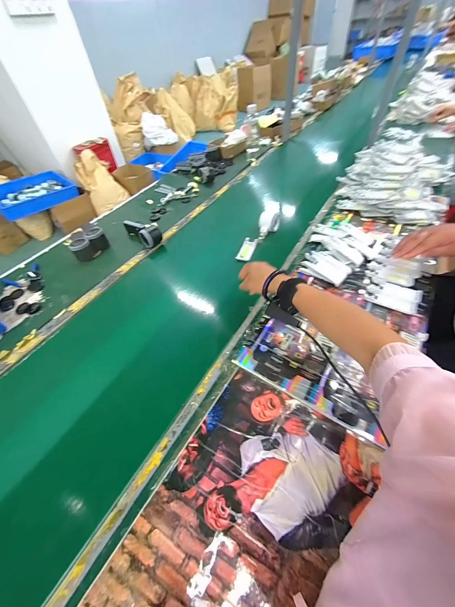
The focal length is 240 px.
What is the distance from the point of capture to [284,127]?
131.0 cm

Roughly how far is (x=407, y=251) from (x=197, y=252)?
2.017ft

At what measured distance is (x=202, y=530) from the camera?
346 millimetres

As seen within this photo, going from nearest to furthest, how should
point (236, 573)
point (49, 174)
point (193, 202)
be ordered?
point (236, 573) < point (193, 202) < point (49, 174)

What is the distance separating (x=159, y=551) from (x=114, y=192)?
2561 mm

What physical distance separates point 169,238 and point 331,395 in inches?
26.26

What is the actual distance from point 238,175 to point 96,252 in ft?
2.29

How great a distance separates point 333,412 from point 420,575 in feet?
0.83

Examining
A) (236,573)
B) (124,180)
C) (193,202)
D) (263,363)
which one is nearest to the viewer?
(236,573)

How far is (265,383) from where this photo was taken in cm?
47.0

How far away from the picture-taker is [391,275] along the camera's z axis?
2.037ft

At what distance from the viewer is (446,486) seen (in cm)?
15.9

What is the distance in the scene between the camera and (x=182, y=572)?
32.3 cm

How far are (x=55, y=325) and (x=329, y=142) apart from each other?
2628mm

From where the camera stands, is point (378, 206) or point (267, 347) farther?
point (378, 206)

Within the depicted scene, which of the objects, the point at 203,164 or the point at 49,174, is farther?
the point at 49,174

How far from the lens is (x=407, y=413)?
218 mm

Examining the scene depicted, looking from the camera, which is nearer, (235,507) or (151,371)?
(235,507)

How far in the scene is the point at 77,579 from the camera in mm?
331

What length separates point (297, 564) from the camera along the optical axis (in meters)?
0.32

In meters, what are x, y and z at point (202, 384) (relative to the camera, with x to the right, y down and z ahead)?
(-0.050, 0.163, 0.491)

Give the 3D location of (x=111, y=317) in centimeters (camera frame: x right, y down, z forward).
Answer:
(-34.1, 4.1, 71.4)

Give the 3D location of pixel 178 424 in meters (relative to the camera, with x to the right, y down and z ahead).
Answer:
(-0.089, 0.221, 0.442)
